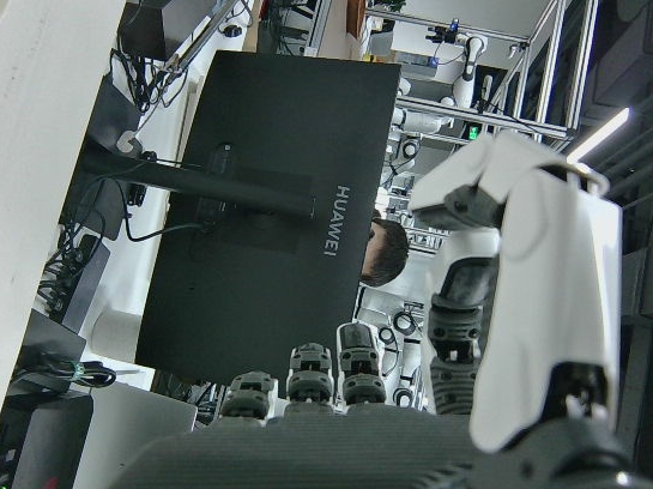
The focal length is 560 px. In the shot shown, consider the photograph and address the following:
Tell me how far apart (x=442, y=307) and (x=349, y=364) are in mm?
60

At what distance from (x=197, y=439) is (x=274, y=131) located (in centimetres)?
78.4

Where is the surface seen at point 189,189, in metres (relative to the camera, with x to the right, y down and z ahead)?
(-0.190, -0.076, 0.774)

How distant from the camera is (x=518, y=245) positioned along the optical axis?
115 mm

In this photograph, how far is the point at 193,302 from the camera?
0.85 m

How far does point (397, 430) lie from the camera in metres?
0.12

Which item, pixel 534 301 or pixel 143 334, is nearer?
pixel 534 301

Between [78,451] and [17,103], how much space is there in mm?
574

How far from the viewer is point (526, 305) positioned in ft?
0.36

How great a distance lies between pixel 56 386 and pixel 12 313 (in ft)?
0.85

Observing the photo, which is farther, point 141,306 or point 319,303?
point 141,306

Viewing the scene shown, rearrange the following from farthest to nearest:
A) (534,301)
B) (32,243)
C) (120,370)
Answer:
(120,370) → (32,243) → (534,301)

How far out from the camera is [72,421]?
2.647 feet

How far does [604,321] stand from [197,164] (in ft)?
2.73

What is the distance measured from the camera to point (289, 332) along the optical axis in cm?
81.8

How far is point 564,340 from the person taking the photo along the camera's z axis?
10.2cm

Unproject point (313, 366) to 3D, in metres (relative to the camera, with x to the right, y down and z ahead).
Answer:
(-0.005, 0.050, 0.228)

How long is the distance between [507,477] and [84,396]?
87.8 centimetres

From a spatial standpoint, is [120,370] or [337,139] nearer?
[337,139]

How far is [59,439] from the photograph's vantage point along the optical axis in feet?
2.55

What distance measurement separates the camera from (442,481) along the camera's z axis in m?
0.11

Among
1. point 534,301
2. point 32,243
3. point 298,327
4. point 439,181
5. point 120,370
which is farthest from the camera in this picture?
point 120,370

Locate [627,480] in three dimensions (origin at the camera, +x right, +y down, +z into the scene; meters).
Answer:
(0.049, 0.038, 0.090)
